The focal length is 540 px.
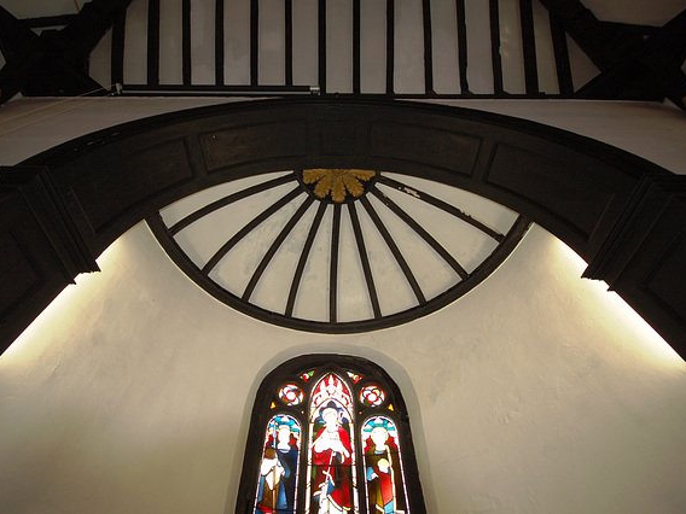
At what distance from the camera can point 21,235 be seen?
330 centimetres

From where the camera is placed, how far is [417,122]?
4757mm

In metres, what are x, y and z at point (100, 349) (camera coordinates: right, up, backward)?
(-2.44, -0.93, -5.41)

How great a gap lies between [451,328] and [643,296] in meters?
3.69

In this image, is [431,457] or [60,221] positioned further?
[431,457]

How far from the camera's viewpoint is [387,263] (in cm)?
778

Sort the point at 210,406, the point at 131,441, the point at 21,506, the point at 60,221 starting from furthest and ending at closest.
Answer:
the point at 210,406, the point at 131,441, the point at 21,506, the point at 60,221

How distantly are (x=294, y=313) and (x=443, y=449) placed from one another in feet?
9.24

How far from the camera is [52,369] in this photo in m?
4.80

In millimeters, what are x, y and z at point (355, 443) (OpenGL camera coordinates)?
(148, -2196, -6355)

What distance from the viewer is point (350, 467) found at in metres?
6.09

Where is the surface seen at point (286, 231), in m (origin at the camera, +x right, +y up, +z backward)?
(-0.79, 0.36, -7.53)

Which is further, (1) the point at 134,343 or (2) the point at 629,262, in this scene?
(1) the point at 134,343

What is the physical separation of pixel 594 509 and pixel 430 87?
4225 millimetres

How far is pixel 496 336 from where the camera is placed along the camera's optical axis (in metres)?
6.50

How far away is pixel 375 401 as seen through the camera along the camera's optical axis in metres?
6.93

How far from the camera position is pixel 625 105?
519 cm

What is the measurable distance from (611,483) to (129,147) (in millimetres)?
4879

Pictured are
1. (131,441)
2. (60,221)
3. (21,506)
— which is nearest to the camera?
(60,221)

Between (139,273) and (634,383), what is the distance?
203 inches

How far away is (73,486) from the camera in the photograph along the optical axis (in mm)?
4729

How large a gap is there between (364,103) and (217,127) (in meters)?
1.30
